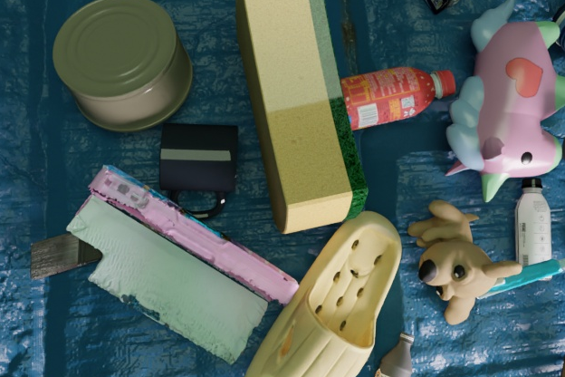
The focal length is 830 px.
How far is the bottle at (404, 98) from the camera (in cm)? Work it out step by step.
Opposite edges: (345, 104), (455, 80)
Real size ≈ 12.9 cm
Size in pixels = √((455 - 345)² + (104 - 80)²) = 113 px
Depth = focal length × real size / size in pixels = 830 × 12.9 / 113 = 94.8 cm
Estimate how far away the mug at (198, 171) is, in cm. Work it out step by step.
Opposite edges: (199, 124), (199, 219)
Real size ≈ 10.1 cm
Size in pixels = 219 - 124 = 95 px
Depth = focal length × real size / size in pixels = 830 × 10.1 / 95 = 88.2 cm
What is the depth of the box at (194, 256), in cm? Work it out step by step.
Opposite edges: (90, 182), (285, 304)
Real size ≈ 23.2 cm
Size in pixels = √((285 - 90)² + (304 - 182)²) = 230 px
Depth = focal length × real size / size in pixels = 830 × 23.2 / 230 = 83.7 cm
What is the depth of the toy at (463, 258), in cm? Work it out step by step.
Opposite edges: (432, 200), (502, 281)
Real size ≈ 11.8 cm
Size in pixels = √((502 - 432)² + (281 - 200)²) = 107 px
Depth = focal length × real size / size in pixels = 830 × 11.8 / 107 = 91.5 cm
